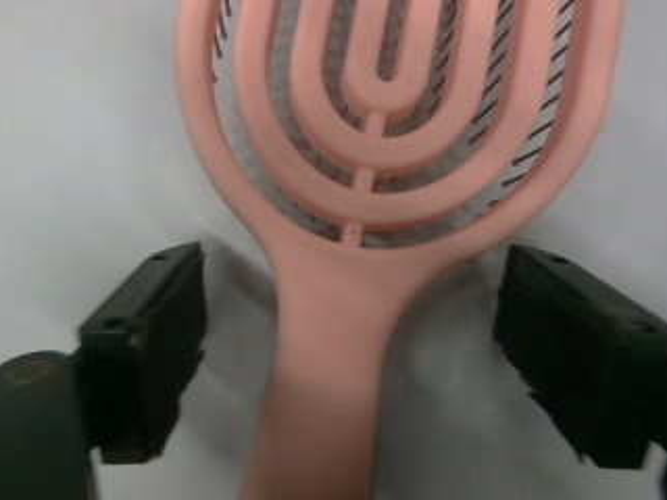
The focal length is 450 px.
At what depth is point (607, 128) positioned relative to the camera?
0.376 ft

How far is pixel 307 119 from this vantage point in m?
0.078

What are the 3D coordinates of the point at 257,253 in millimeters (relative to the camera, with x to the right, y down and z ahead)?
(-18, 1, 105)

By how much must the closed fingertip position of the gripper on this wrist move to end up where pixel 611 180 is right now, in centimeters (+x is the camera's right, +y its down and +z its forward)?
(6.5, -2.3, 0.1)

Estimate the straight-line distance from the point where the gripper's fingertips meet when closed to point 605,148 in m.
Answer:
0.071

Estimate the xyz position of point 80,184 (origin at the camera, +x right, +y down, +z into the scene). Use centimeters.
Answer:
(-6.0, -1.6, 10.4)

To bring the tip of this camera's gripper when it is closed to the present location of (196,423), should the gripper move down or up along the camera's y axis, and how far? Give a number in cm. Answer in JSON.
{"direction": "down", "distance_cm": 3.3}

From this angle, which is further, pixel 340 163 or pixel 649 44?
pixel 649 44

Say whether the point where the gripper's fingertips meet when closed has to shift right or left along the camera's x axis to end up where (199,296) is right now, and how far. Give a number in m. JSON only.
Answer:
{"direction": "left", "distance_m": 0.027}

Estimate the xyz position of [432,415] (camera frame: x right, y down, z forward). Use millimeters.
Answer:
(22, 38, 104)

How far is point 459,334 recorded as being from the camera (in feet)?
0.350

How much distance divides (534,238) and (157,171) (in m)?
0.091

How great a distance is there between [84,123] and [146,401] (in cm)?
7.5

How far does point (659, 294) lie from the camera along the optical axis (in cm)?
11.1

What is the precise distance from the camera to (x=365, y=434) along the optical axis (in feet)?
0.256

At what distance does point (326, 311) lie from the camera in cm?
8.0

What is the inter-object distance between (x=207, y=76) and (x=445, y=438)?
0.091 metres

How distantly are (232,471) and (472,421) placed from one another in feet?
0.182

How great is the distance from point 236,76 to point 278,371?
51mm

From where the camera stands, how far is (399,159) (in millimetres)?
80

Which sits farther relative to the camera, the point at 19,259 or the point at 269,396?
the point at 19,259

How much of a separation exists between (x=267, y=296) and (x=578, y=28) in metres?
0.079

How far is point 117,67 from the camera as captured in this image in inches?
4.22

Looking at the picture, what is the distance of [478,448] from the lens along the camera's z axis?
105 mm
